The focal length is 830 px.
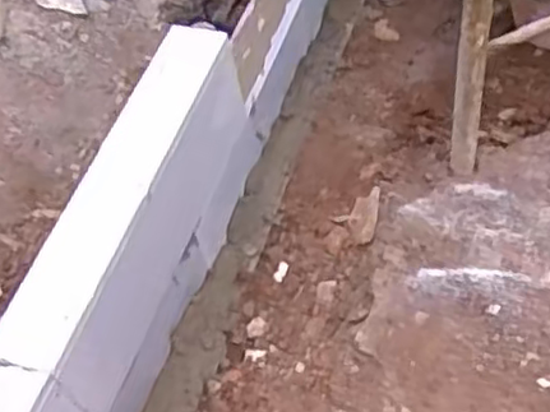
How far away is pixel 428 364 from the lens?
1256 millimetres

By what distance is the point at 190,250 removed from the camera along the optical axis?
136.7 cm

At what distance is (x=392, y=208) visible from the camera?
4.880 feet

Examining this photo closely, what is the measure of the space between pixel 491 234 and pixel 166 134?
54.1 centimetres

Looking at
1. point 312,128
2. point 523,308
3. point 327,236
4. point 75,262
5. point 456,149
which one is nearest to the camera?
point 75,262

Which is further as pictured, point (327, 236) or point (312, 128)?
point (312, 128)

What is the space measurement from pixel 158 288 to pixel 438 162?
21.71 inches

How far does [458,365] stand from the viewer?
4.063ft

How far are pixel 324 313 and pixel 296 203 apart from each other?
269mm

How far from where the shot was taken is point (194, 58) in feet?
4.24

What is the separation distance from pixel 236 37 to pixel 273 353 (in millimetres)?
619

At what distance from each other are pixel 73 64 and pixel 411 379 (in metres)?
0.97

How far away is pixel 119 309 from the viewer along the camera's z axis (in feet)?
3.80

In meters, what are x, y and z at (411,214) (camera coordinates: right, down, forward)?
(0.232, 0.015, 1.395)

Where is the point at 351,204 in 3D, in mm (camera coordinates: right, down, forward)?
(148, -3, 1594)

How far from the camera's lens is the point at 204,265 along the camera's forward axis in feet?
4.73

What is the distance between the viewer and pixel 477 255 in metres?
1.31

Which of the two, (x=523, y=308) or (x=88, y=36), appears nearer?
(x=523, y=308)

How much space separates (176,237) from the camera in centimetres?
129.2

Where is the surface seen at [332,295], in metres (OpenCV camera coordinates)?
(0.101, 0.156, 1.456)

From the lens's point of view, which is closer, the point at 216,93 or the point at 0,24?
the point at 216,93

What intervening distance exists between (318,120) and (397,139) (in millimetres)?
181

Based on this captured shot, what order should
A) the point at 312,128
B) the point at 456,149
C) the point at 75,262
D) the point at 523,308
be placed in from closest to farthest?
the point at 75,262
the point at 523,308
the point at 456,149
the point at 312,128
